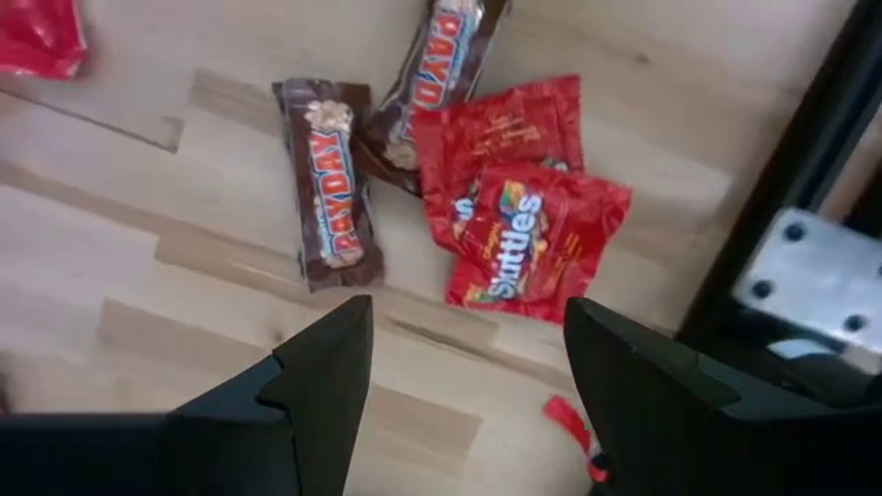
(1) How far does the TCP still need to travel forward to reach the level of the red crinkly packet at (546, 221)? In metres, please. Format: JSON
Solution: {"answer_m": 0.108}
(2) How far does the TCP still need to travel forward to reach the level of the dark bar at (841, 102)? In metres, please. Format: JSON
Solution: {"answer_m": 0.118}
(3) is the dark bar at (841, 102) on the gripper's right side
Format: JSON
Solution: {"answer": true}
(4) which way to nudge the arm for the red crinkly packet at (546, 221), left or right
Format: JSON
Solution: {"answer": "right"}
